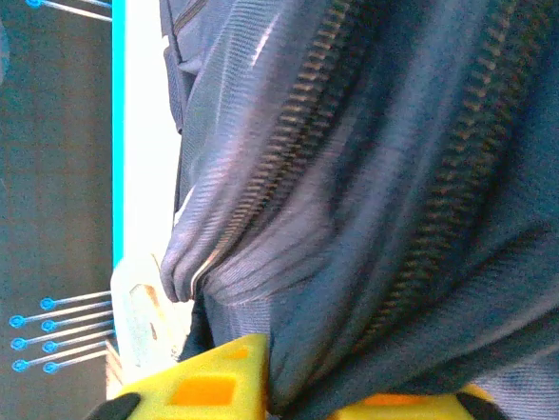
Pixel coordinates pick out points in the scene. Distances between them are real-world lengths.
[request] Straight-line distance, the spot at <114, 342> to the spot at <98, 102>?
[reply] Roughly 0.395 m.
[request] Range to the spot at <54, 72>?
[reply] Close to 0.527 m.
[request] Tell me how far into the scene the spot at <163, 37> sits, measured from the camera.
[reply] 0.321 m from the camera.
